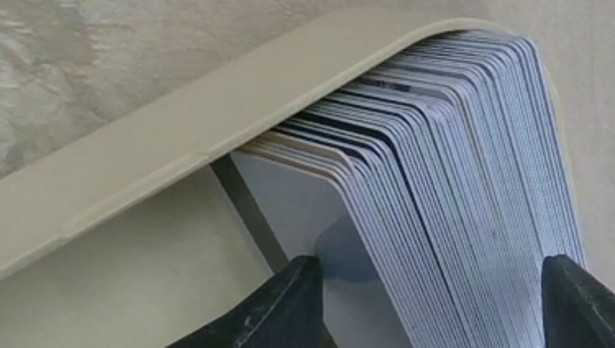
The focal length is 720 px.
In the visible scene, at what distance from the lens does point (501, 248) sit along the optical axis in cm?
14.6

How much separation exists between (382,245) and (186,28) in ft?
0.222

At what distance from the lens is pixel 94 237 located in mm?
164

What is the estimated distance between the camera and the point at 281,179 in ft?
0.436

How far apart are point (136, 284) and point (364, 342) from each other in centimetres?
5.4

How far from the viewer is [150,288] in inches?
6.84

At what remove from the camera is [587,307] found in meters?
0.102

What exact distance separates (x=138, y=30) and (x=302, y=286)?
67 mm

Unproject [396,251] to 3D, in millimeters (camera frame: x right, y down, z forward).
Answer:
(17, 14, 130)

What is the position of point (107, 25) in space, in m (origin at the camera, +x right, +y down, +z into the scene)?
(-0.039, -0.030, 0.153)

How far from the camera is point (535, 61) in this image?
0.461 feet

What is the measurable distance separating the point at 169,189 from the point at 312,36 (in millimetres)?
47

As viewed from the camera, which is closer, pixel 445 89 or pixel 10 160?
pixel 445 89

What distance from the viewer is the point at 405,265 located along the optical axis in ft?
0.434

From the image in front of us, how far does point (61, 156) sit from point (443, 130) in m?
0.072

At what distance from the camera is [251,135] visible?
0.125 metres

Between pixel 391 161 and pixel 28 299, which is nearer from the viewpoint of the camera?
pixel 391 161

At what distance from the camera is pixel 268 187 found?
139 mm

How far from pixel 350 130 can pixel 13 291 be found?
0.262 feet

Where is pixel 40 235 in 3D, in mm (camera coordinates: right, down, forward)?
(-39, 9, 116)

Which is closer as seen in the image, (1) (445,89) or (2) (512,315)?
(1) (445,89)
